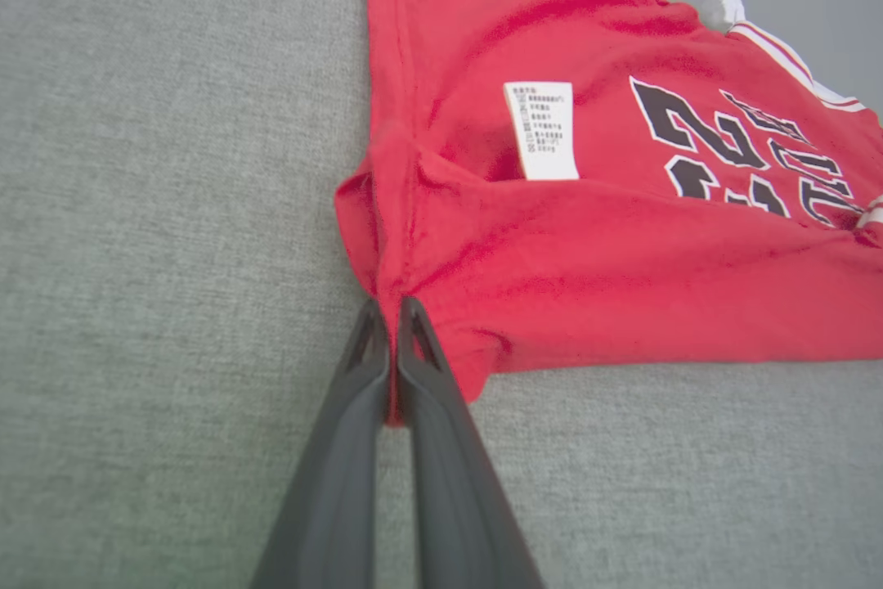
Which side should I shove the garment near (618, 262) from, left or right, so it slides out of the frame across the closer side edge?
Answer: left
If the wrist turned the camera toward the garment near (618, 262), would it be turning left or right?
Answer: right
